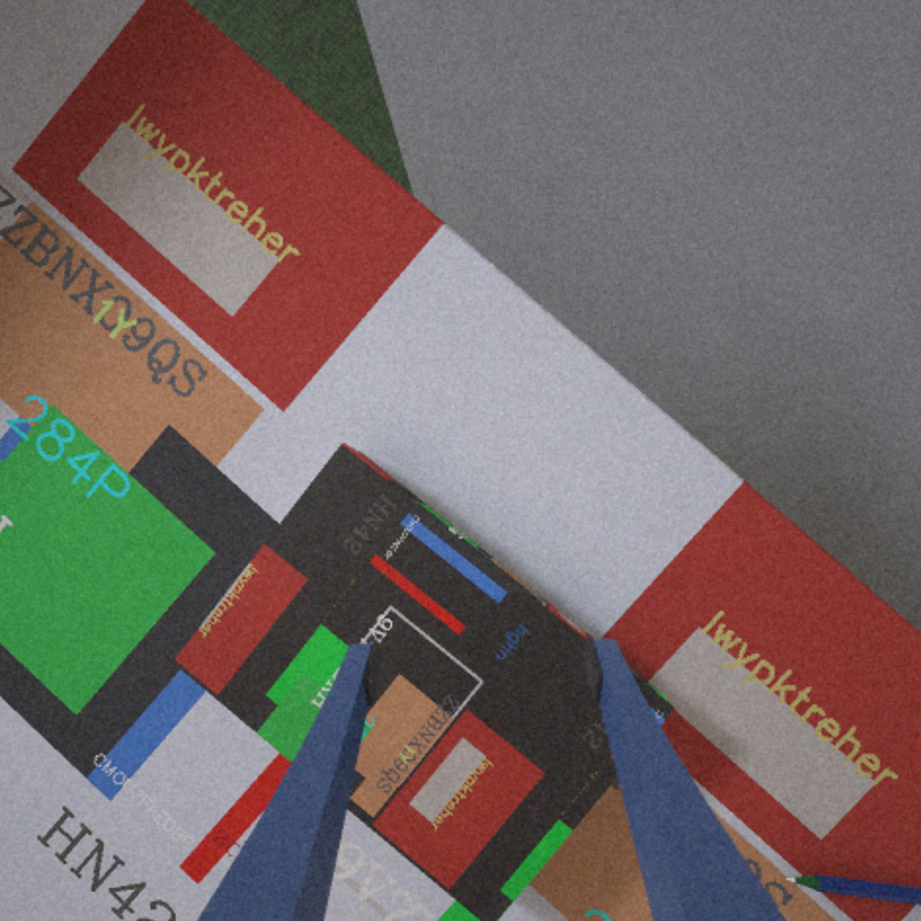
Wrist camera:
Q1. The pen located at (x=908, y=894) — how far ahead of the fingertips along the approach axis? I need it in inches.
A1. 1.3 inches

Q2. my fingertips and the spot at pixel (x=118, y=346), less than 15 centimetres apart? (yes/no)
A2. no

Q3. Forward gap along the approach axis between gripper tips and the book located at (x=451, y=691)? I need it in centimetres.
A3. 7.1 centimetres

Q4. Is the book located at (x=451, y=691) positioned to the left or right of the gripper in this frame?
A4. left

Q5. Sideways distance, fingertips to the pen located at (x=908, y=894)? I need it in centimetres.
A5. right 20.4 centimetres

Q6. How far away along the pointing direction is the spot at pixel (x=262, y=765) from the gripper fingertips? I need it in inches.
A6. 3.2 inches

